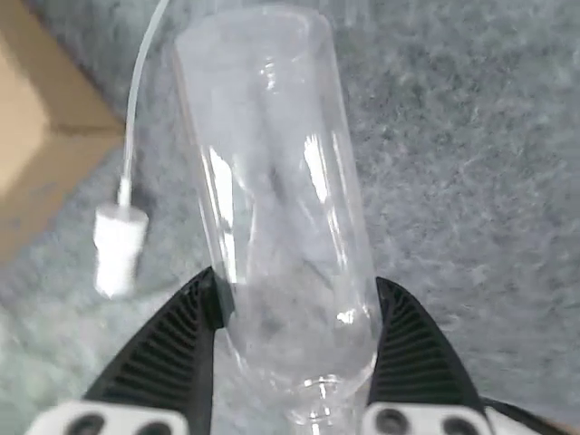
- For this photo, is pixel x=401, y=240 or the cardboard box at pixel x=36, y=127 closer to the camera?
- the cardboard box at pixel x=36, y=127
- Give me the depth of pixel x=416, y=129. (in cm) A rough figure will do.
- 19 cm
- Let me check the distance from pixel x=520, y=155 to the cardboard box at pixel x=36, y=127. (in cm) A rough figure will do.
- 20 cm
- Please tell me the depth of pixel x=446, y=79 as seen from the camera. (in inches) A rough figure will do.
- 7 in
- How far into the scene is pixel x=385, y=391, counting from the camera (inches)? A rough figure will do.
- 3 in
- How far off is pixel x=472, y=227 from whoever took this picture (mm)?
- 191 mm
